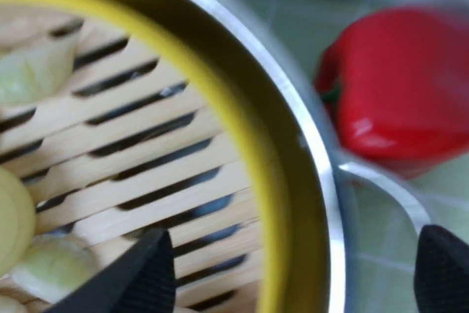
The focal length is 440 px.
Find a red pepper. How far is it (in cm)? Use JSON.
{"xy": [413, 70], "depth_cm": 15.7}
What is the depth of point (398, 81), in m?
0.16
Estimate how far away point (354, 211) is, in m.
0.22
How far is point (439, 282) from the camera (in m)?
0.10
